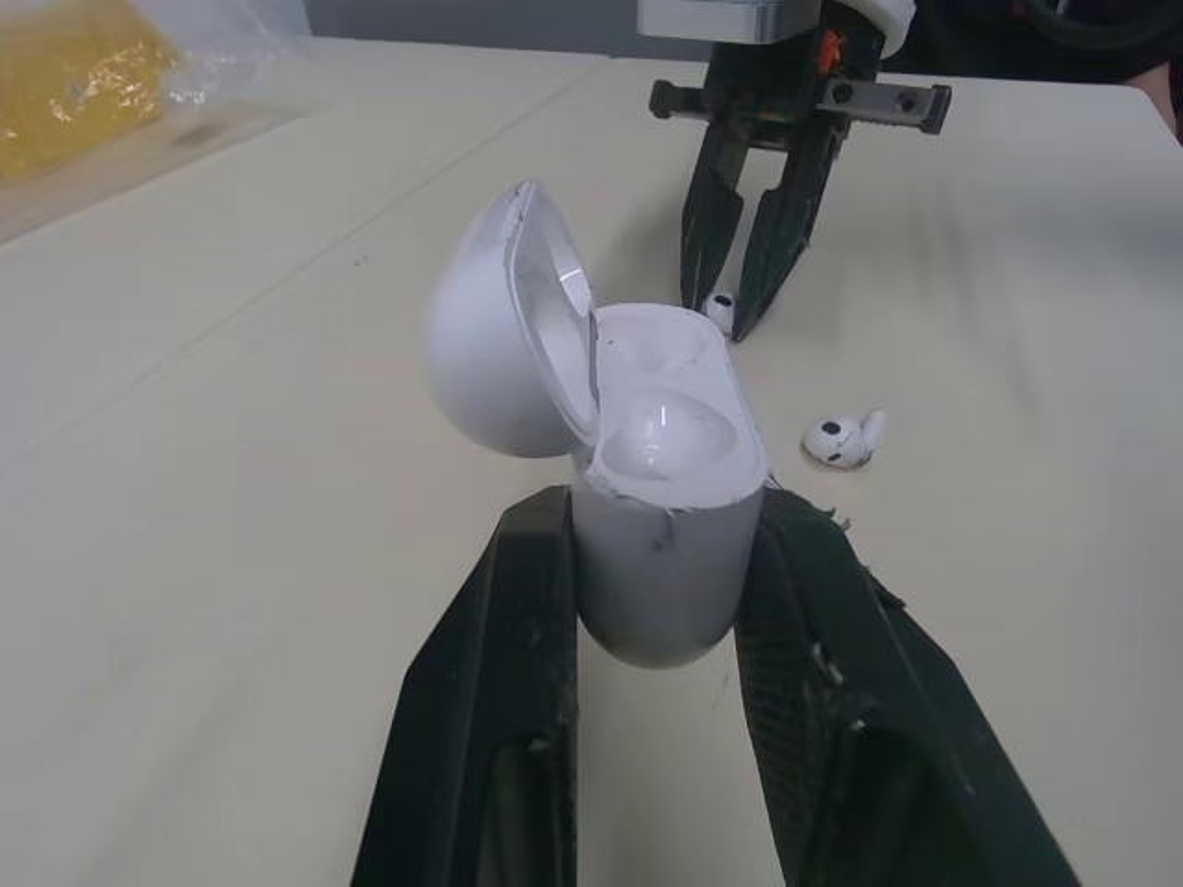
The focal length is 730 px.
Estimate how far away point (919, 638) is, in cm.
6.6
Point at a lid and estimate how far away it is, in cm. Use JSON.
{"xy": [511, 328], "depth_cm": 6.9}
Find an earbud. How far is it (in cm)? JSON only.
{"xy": [836, 442], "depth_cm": 22.1}
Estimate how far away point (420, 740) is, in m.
0.061
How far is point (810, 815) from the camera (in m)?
0.065
